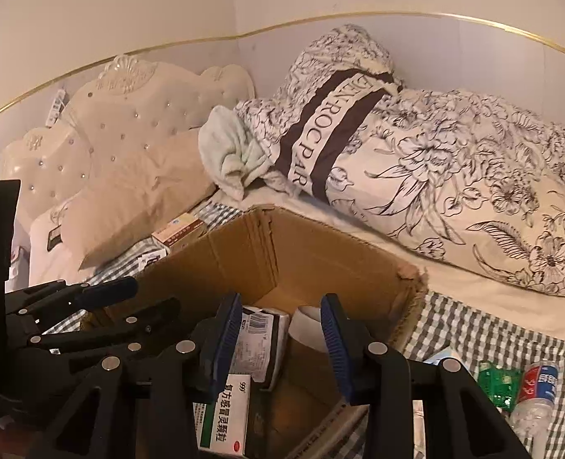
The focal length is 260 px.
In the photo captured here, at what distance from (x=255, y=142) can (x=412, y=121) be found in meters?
0.39

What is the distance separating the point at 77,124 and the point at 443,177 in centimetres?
136.2

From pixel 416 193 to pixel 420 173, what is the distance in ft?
0.12

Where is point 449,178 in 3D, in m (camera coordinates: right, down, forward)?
(0.277, -0.085, 0.356)

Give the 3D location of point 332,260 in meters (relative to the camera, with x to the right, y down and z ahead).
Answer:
(0.055, 0.035, 0.279)

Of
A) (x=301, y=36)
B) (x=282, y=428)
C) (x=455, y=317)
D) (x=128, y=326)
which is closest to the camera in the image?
(x=128, y=326)

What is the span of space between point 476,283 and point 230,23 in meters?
1.87

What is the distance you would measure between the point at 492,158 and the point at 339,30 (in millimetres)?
712

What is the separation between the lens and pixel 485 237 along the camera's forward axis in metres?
0.32

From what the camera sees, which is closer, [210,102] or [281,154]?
[281,154]

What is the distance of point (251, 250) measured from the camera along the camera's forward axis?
1.119 ft

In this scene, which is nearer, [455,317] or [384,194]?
[455,317]

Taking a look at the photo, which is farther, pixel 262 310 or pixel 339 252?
pixel 262 310

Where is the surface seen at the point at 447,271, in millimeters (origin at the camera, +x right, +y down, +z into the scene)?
(289, 72, 380)

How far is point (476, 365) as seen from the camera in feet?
0.76

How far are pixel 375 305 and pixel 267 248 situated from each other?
0.547 feet

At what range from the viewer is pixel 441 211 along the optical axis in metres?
0.36

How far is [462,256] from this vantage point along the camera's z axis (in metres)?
0.35

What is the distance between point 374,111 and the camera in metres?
0.44

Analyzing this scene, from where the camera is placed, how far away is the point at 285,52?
1.23 meters

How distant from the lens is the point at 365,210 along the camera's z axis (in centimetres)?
43.5

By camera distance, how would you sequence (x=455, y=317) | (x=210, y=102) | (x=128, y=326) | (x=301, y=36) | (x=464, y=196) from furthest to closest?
1. (x=210, y=102)
2. (x=301, y=36)
3. (x=464, y=196)
4. (x=455, y=317)
5. (x=128, y=326)

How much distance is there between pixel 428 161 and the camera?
0.38m
